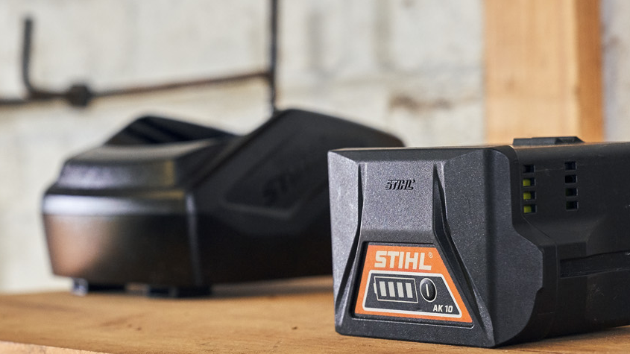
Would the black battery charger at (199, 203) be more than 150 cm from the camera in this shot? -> no
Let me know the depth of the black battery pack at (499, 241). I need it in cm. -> 71.9 cm
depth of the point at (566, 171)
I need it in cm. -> 73.1 cm
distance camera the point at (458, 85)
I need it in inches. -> 40.1 in
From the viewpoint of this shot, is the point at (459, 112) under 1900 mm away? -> yes
